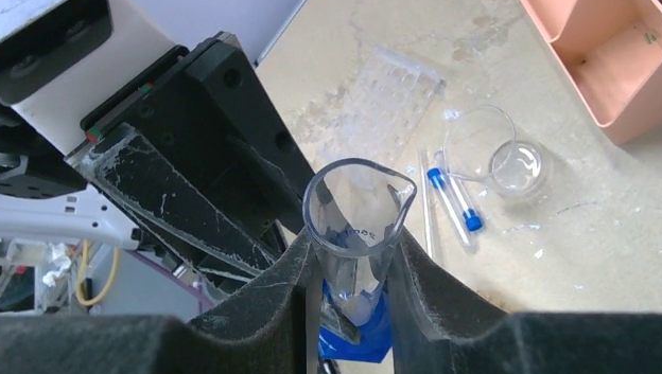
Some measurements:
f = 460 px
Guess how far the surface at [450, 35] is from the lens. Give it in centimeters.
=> 45.8
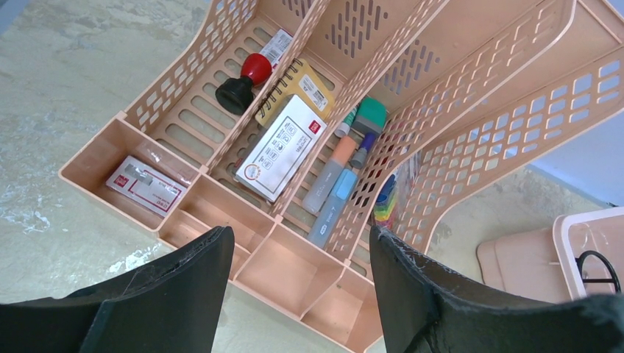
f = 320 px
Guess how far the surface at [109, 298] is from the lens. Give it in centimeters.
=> 6.4
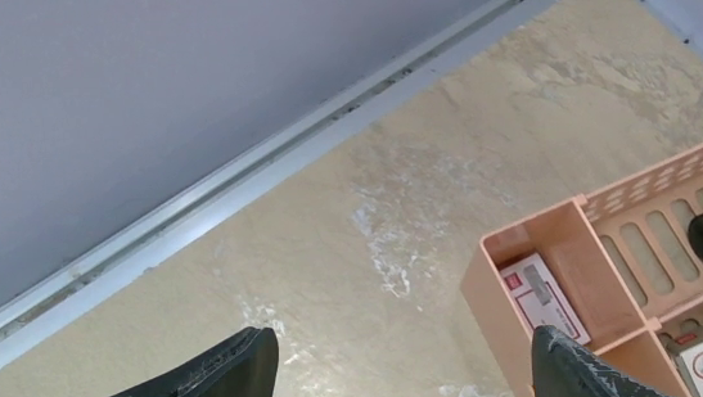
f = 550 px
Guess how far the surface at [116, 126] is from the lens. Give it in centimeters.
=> 37.8
